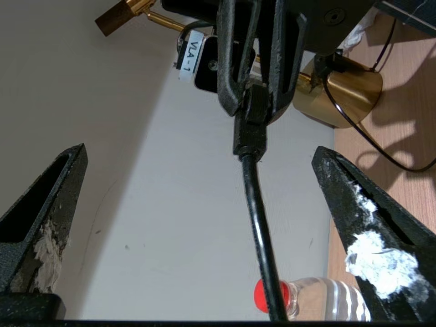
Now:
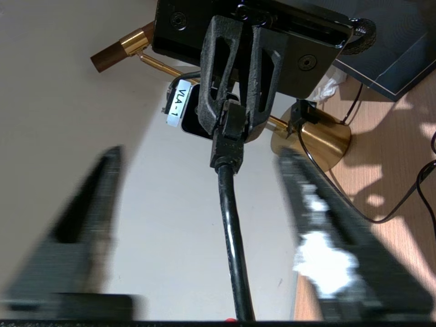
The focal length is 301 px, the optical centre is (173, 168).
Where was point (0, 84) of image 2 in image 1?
[5, 56]
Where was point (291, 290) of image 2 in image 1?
[322, 250]
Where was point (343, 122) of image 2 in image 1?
[373, 69]
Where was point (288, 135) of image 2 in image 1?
[311, 88]
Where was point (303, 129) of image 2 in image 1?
[329, 80]
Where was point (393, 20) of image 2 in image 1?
out of view
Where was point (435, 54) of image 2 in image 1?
out of view
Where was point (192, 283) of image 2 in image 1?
[218, 247]
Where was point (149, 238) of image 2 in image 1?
[171, 204]
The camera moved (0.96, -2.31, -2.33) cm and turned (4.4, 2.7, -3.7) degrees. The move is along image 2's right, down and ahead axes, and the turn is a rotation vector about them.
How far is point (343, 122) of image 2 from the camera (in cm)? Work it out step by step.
Same point in image 1: (373, 69)
Lens distortion: small
Corrected for the turn = (373, 69) rotated by (-4.4, -2.7, 3.7) degrees = (354, 108)
Disparity in y = 108 − 122 = -14 px
Pixels from centre = 108 − 168 = -60 px
Depth = (focal length × move down − pixels from centre × move ahead) ÷ disparity = (301 × (-2.31) − (-60) × (-2.33)) ÷ (-14) = (-695.31 − 139.8) ÷ (-14) = -835.11 ÷ (-14) = 59.7 cm
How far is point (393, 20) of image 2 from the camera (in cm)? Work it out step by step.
Same point in image 1: out of view, so can't triangulate
Depth ≈ 41.8 cm
